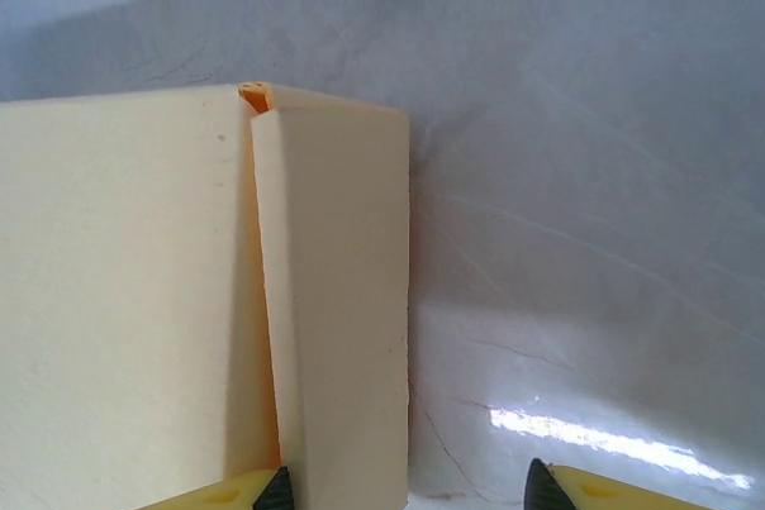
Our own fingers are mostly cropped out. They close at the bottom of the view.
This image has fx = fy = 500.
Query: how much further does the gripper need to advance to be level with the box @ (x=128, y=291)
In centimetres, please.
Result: 2.0
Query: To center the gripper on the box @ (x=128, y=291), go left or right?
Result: left
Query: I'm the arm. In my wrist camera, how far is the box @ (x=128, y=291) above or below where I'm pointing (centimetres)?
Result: up by 3.2
